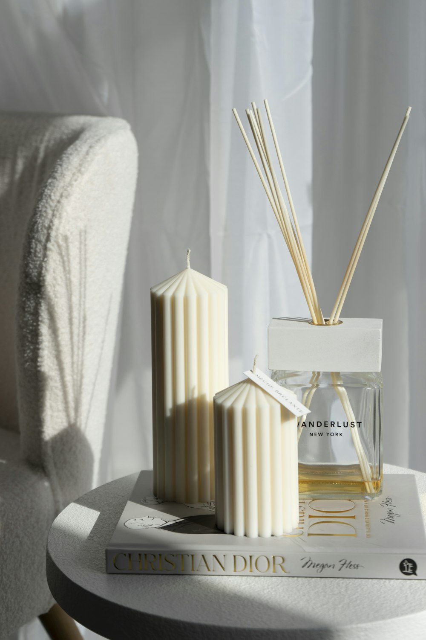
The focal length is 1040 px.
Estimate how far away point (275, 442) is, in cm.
71.1
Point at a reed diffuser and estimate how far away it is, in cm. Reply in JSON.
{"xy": [325, 353], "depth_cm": 76.8}
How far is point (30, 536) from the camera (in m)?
0.931
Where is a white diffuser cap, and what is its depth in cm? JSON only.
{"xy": [325, 345], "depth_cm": 76.7}
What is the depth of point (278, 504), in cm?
71.7
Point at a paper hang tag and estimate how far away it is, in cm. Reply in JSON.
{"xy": [277, 392], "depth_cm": 71.7}
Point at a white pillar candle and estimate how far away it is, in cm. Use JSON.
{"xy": [187, 382], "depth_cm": 77.1}
